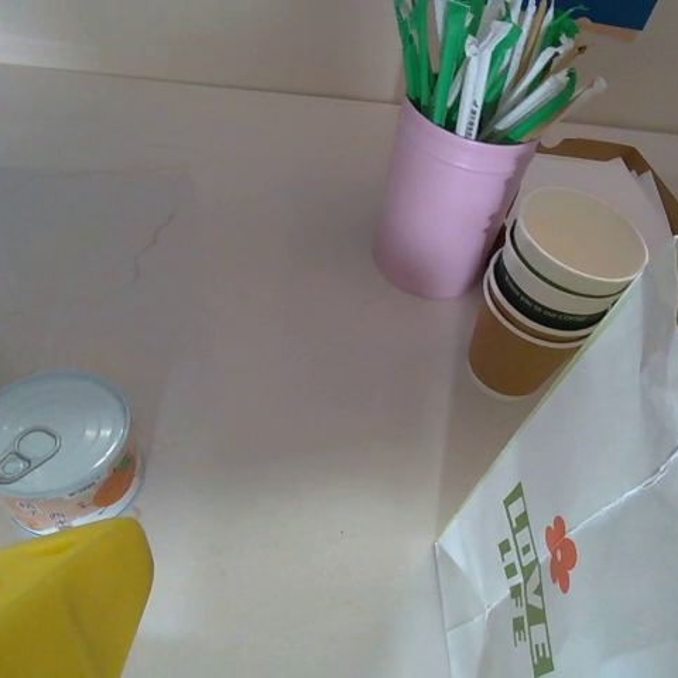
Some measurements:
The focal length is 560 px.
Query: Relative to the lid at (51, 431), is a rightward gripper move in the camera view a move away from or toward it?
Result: away from
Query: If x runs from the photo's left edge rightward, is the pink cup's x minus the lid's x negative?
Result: no
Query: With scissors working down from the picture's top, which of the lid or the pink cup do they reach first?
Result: the pink cup
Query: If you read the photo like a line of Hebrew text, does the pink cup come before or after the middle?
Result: before
